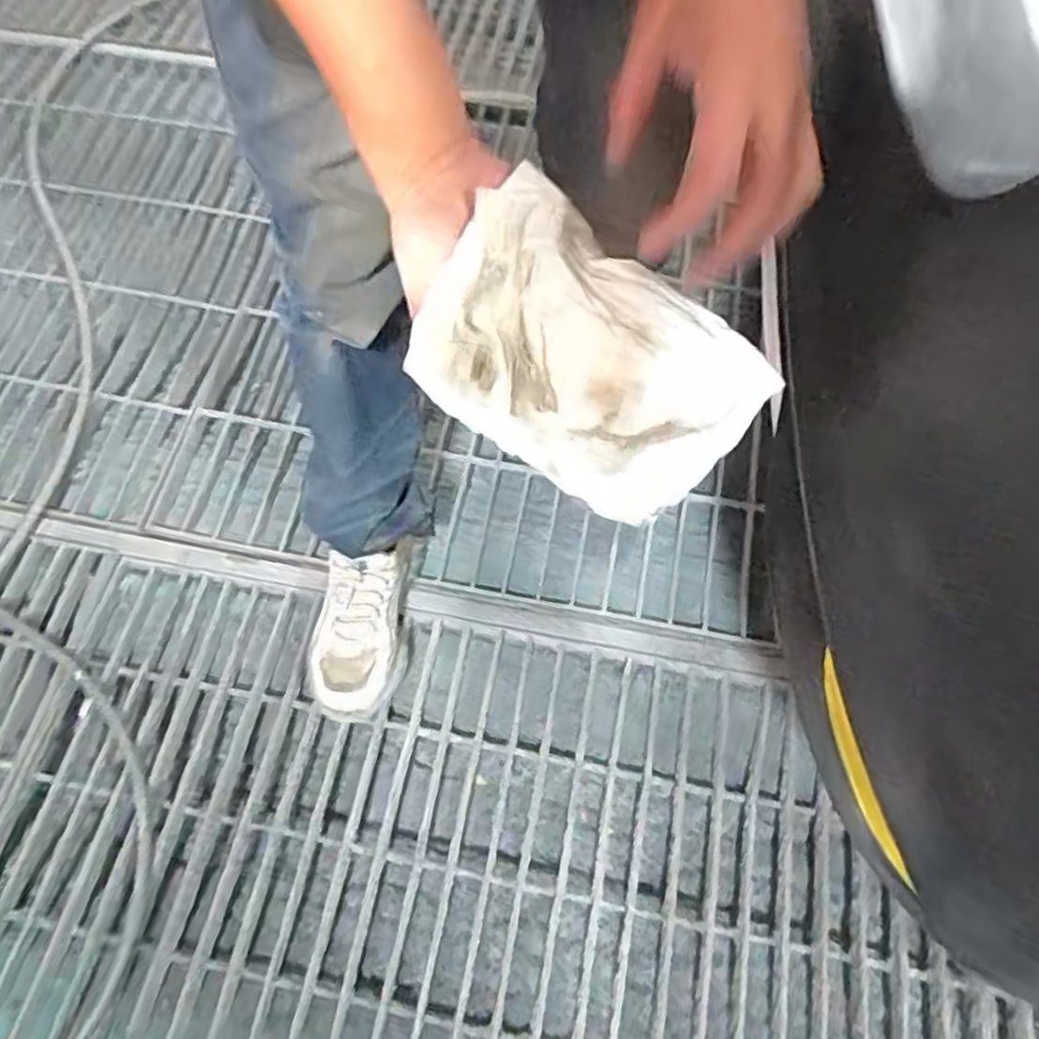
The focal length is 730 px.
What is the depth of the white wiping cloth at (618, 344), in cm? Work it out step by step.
Edge pixels: (452, 250), (717, 464)
Actual size ≈ 17.4 cm
Apparent size = √((717 − 452)² + (464 − 250)²) = 341 px
Depth = focal length × actual size / apparent size = 730 × 17.4 / 341 = 37.2 cm
